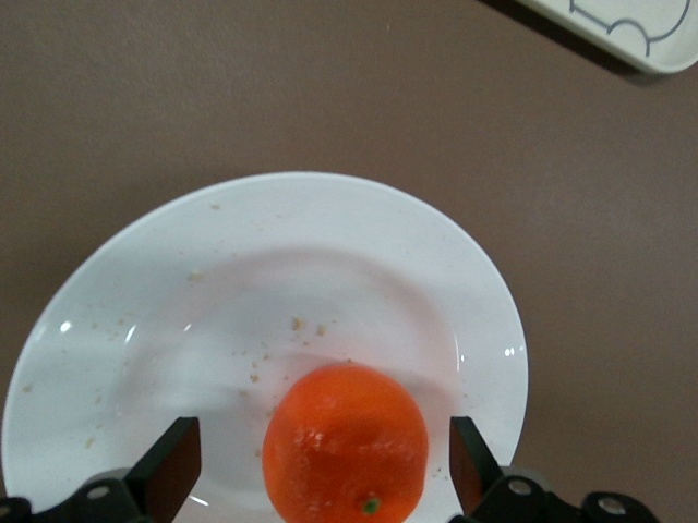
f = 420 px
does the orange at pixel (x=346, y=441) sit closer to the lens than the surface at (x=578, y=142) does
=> yep
